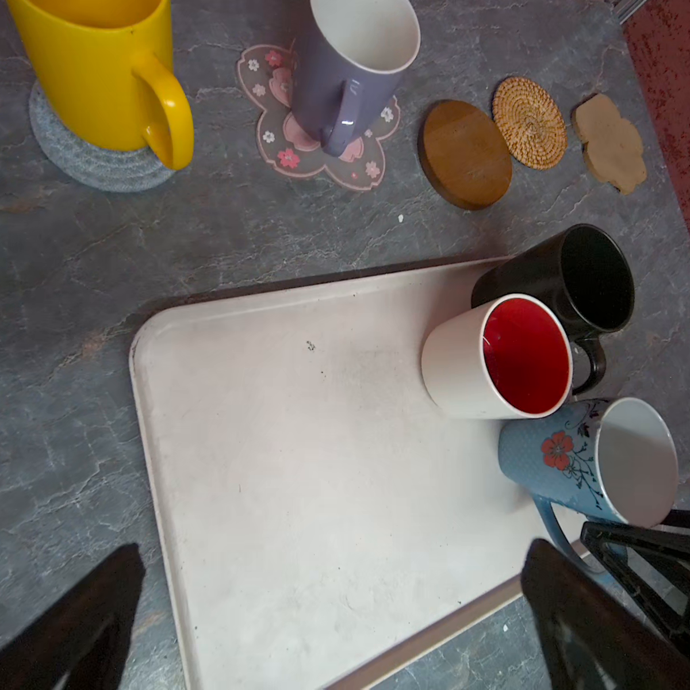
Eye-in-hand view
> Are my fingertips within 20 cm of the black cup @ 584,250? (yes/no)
no
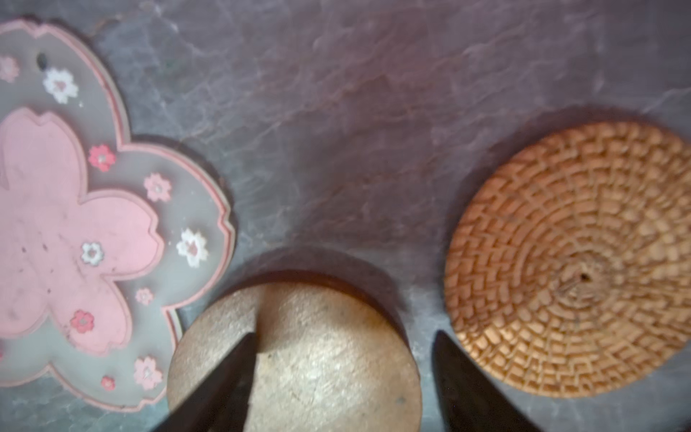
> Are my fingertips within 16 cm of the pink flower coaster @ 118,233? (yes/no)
yes
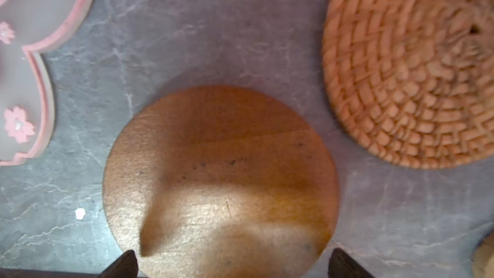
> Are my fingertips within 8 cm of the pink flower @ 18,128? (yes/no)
no
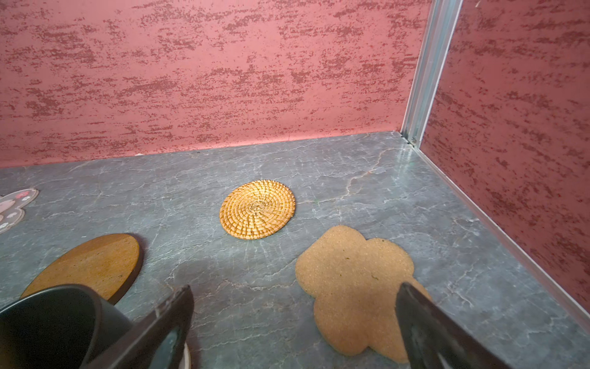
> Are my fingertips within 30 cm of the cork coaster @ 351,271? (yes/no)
yes
